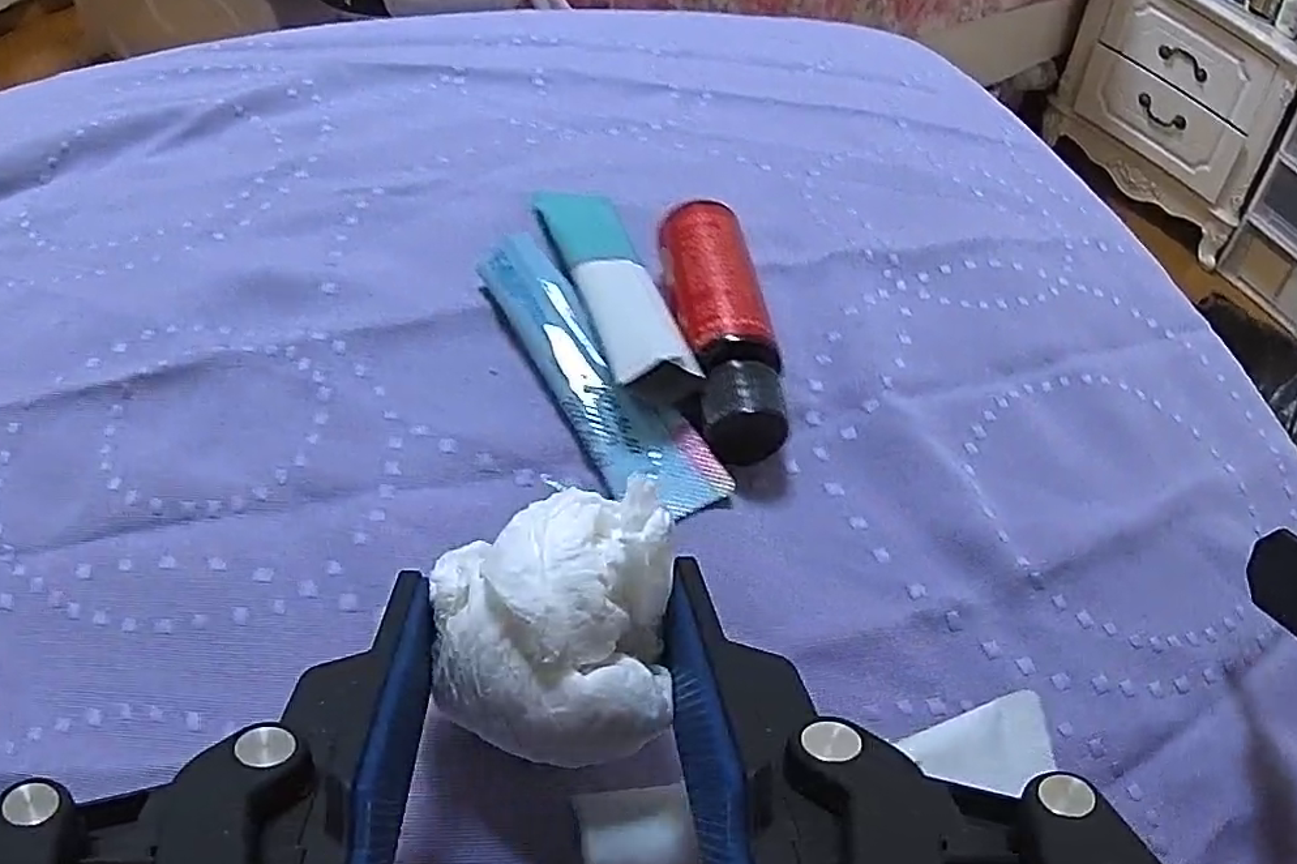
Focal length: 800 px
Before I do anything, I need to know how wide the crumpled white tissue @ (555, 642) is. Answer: 30 millimetres
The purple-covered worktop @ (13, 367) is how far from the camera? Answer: 187 millimetres
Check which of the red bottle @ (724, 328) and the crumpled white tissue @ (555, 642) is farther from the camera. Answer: the red bottle
